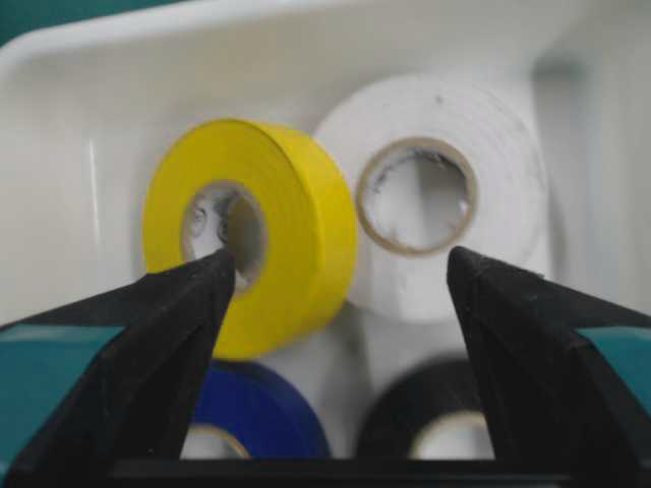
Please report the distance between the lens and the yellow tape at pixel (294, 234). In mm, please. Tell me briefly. 179 millimetres from the camera.
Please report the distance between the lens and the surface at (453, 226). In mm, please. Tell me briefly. 201 millimetres from the camera.
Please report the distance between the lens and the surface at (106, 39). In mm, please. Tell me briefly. 195 millimetres from the camera.
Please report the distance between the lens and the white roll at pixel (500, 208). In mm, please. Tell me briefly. 188 millimetres from the camera.
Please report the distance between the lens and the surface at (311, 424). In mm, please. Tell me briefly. 208 millimetres from the camera.
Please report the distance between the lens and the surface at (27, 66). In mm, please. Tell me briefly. 205 millimetres from the camera.
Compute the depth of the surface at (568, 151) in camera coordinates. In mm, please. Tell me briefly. Estimated at 204 millimetres.
